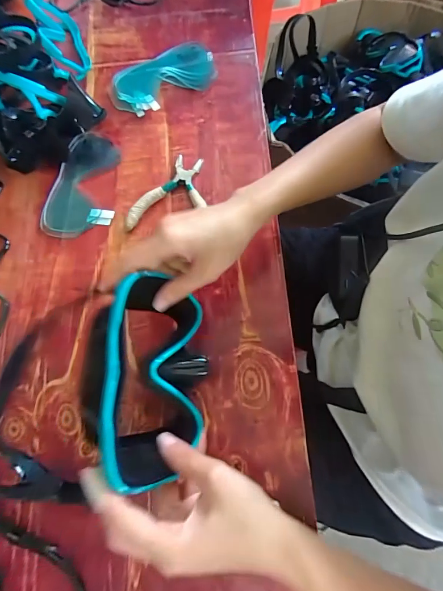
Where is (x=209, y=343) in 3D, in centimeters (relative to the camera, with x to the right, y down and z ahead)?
(-1.3, 4.6, 39.7)

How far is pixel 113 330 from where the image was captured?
297 millimetres

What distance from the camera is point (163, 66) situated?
1.547 ft

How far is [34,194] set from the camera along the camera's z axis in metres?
0.45

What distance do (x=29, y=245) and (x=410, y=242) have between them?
0.43m

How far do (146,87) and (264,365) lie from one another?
1.414 ft

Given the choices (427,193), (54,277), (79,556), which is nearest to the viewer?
(427,193)

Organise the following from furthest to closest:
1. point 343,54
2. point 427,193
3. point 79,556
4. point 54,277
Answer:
point 343,54 → point 54,277 → point 79,556 → point 427,193

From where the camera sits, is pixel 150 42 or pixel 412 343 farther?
pixel 150 42

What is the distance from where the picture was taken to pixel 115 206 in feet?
1.45

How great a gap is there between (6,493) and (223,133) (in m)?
0.46

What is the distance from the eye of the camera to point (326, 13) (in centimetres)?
68.4

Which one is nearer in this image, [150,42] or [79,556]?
[79,556]

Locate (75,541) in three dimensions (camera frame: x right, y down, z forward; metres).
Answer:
(-0.129, 0.208, 0.362)

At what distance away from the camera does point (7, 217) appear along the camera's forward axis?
17.58 inches

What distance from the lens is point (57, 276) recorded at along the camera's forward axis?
42.4 centimetres

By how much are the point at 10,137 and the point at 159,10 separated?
0.36 meters

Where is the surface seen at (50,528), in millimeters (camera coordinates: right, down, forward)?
(-153, 199, 364)

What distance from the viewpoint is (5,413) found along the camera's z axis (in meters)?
0.39

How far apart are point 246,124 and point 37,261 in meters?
0.33

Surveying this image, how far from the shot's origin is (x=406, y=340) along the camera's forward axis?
304 millimetres

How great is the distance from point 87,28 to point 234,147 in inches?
15.11

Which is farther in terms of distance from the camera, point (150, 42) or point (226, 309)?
point (150, 42)
